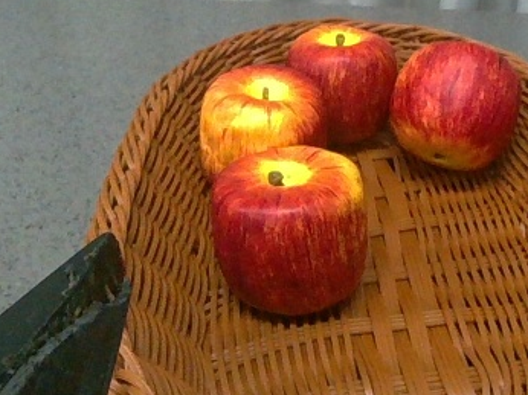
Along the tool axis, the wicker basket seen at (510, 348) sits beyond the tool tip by 3.7 in.
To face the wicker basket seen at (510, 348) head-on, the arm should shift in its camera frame down.
